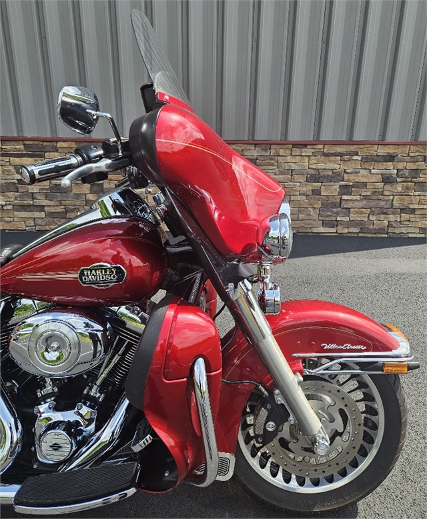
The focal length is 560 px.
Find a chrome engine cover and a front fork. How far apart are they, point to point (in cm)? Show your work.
Chrome engine cover: at (59, 343), depth ~ 136.2 cm
Front fork: at (277, 365), depth ~ 135.3 cm
Offset in the image plane ~ 53.2 cm
Depth offset = 136.2 - 135.3 = 0.9 cm
Straight-line distance = sqrt(offset in the image plane**2 + depth offset**2) = sqrt(53.2**2 + 0.9**2) = 53.2 cm
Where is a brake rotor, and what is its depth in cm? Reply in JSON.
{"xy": [333, 425], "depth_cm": 151.8}
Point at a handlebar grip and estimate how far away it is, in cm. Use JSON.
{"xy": [49, 169], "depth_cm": 124.4}
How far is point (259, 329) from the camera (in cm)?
133.0
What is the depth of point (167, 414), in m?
1.348
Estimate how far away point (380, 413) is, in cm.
149.0
